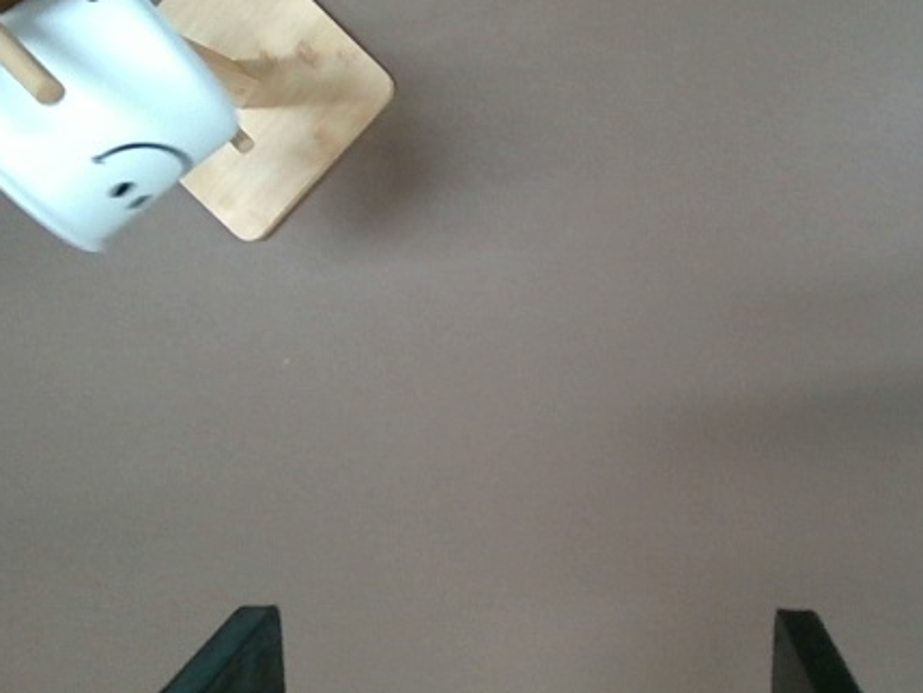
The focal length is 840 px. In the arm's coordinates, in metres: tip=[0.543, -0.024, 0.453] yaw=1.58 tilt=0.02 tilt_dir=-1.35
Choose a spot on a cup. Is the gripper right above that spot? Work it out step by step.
Cup: at (67, 104)
Where the gripper would land: (580, 365)
Offset right in the image ~ -0.180 m
Offset up in the image ~ 0.140 m
Image right, in the arm's axes = (cos(yaw), sin(yaw)) = (cos(1.58), sin(1.58)) = (-0.009, 1.000)
Image up, in the arm's axes = (-sin(yaw), cos(yaw)) = (-1.000, -0.009)
Move = offset right * image right + offset up * image up = -0.180 * (-0.009, 1.000) + 0.140 * (-1.000, -0.009) = (-0.138, -0.181) m
Target = tip + move = (0.543, -0.024) + (-0.138, -0.181) = (0.405, -0.205) m
Length of the move = sqrt((-0.138)**2 + (-0.181)**2) = 0.228 m
Lined up (within 0.02 m)? 0.228 >= 0.02, so no
